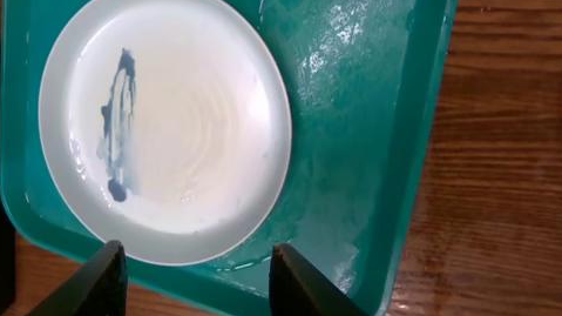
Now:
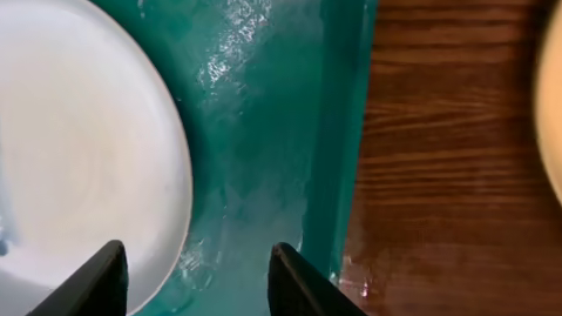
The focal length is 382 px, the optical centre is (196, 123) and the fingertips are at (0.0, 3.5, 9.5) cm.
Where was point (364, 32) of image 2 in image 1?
[441, 40]
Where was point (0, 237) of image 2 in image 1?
[122, 186]
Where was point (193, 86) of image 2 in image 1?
[295, 75]
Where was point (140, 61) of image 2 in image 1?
[259, 52]
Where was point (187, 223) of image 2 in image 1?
[280, 186]
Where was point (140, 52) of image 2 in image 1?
[260, 44]
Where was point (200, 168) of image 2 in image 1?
[296, 141]
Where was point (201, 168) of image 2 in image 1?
[296, 141]
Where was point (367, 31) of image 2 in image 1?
[444, 40]
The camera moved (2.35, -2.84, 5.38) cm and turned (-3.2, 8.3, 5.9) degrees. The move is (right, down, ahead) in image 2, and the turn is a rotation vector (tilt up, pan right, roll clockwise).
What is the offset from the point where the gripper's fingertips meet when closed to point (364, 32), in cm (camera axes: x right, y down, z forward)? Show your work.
Match in image 1: (441, 40)
Lens distortion: small
Corrected for the turn = (441, 40) rotated by (3.2, -8.3, -5.9) degrees = (362, 4)
Parallax in y = 4 - 32 = -28 px
Pixels from centre = 4 - 123 = -119 px
Depth = (focal length · move down - pixels from centre · move ahead) / parallax = (382 · (-2.84) - (-119) · 5.38) / (-28) = (-1084.88 - (-640.22)) / (-28) = -444.66 / (-28) = 15.9 cm
Right of the camera = (x - centre x) · depth / focal length = (364 - 196) · 15.9 / 382 = 7.0 cm
Down from the camera = (y - centre y) · depth / focal length = (32 - 123) · 15.9 / 382 = -3.8 cm
Offset = (right, down, depth) - fingertips = (7.0, -3.8, 15.9) - (0.0, 3.5, 9.5) = (7.0, -7.3, 6.4) cm
Between the fingers? no
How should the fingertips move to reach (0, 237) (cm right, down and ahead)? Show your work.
Match in image 1: (122, 186)
Lens distortion: small
Corrected for the turn = (122, 186) rotated by (3.2, -8.3, -5.9) degrees = (70, 177)
Parallax in x = 70 - 0 = 70 px
Pixels from centre = 70 - 196 = -126 px
Depth = (focal length · move right - pixels from centre · move ahead) / parallax = (382 · 2.35 - (-126) · 5.38) / 70 = (897.7 - (-677.88)) / 70 = 1575.58 / 70 = 22.5 cm
Right of the camera = (x - centre x) · depth / focal length = (0 - 196) · 22.5 / 382 = -11.5 cm
Down from the camera = (y - centre y) · depth / focal length = (237 - 123) · 22.5 / 382 = 6.7 cm
Offset = (right, down, depth) - fingertips = (-11.5, 6.7, 22.5) - (0.0, 3.5, 9.5) = (-11.5, 3.2, 13.0) cm
Between the fingers? no
